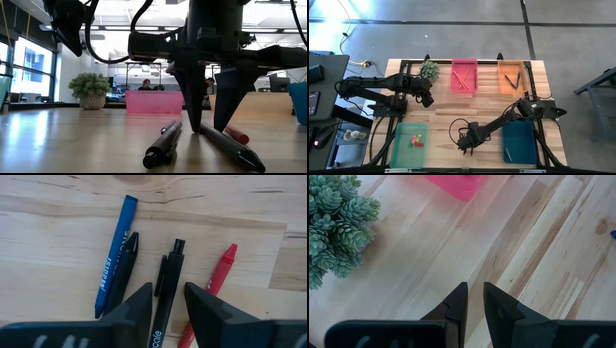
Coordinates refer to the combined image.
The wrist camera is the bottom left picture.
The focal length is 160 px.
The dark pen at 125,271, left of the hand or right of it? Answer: Left
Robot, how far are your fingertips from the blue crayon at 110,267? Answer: About 4.4 cm
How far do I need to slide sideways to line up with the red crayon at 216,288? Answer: Right 2.9 cm
